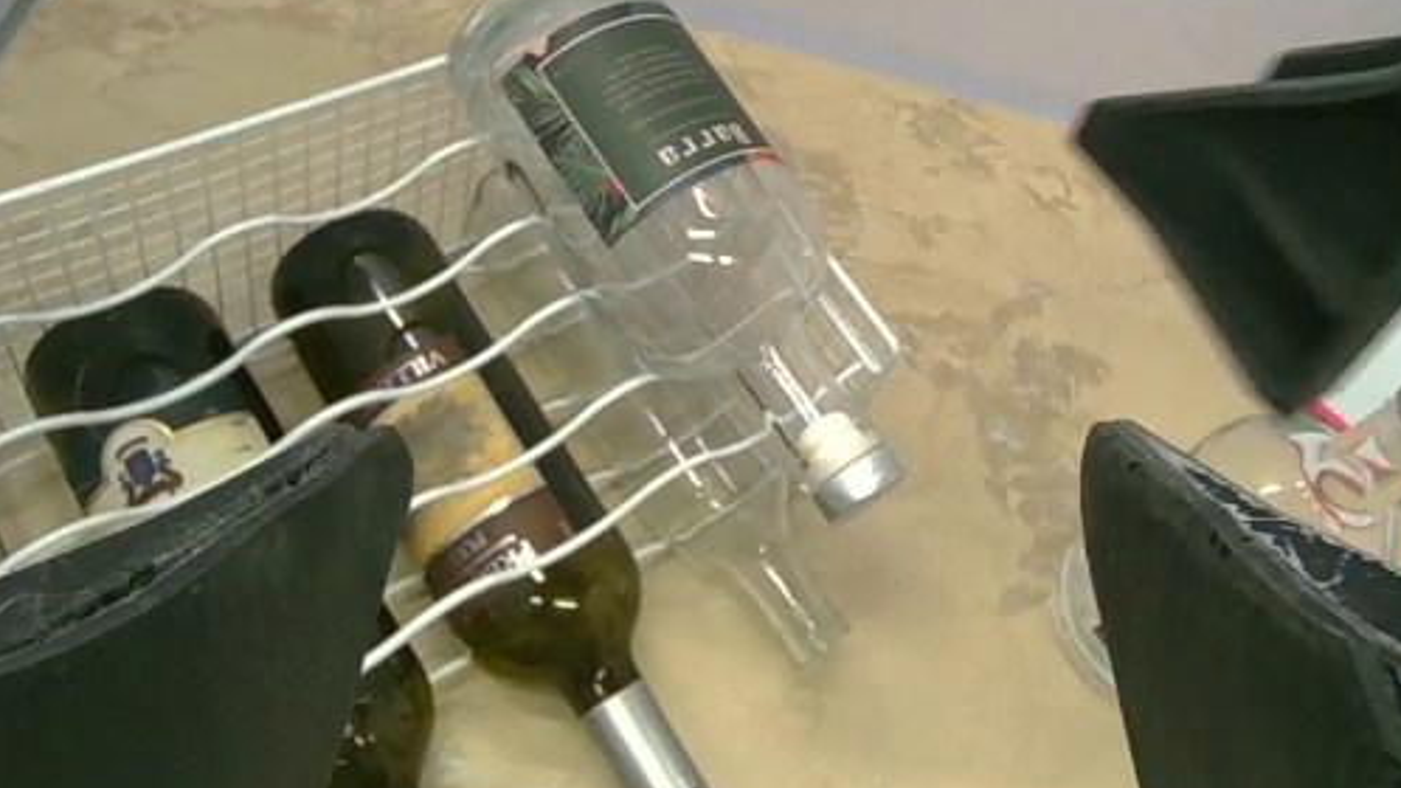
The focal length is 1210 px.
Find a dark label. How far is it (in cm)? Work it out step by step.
Position in the image: (637, 119)
Endpoints: (554, 169), (711, 65)
Span in the image = sqrt((711 - 554)^2 + (169 - 65)^2) = 188 px
True span: about 7.2 cm
Depth = focal length * true span / span in the image = 1210 * 7.2 / 188 = 46.3 cm
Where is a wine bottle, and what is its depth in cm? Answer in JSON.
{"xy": [547, 628], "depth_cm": 45.4}
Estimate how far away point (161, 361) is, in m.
0.46
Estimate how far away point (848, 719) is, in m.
0.53
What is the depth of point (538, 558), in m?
0.45
